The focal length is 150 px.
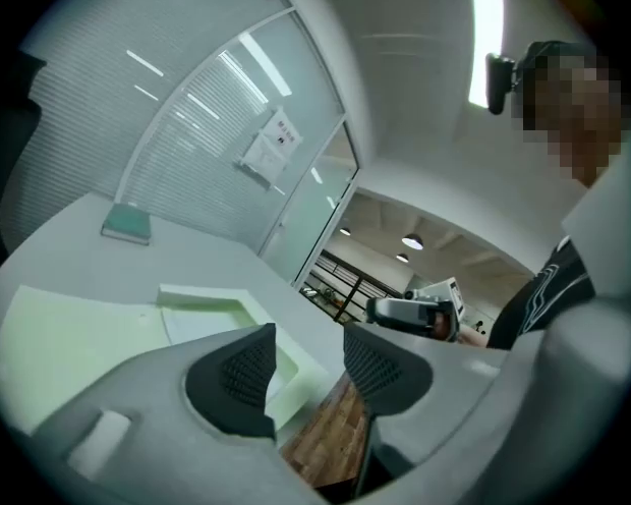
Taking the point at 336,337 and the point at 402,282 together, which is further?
the point at 402,282

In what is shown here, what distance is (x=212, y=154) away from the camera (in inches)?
27.49

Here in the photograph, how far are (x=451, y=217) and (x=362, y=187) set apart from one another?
1395mm

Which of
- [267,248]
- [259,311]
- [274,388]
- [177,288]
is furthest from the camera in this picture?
[267,248]

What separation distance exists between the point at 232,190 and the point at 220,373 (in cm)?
110.6

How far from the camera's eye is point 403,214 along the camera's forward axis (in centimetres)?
420.6

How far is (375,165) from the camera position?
2.257 m

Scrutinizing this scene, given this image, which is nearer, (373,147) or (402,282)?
(373,147)

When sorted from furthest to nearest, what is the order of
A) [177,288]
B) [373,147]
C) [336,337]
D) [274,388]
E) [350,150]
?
[373,147], [350,150], [336,337], [177,288], [274,388]

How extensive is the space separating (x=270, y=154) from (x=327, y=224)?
4.532 ft

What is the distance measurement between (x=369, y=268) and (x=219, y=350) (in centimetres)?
649.4

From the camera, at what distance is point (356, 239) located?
6280 millimetres

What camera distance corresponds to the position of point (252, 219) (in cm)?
116.4

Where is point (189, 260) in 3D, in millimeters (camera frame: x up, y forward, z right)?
(-32, 492, -481)

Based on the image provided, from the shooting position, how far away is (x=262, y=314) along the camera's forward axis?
0.373 m

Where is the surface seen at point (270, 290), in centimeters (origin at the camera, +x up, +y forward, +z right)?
(-17.4, 67.2, -20.5)

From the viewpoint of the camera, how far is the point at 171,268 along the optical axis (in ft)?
1.248

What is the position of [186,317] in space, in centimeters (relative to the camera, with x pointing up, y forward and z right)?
(-15.0, 27.5, -29.2)

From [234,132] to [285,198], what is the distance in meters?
0.690

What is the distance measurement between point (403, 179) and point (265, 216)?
2130 mm

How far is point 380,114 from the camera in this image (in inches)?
69.50

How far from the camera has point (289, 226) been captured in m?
1.661

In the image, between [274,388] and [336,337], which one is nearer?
[274,388]
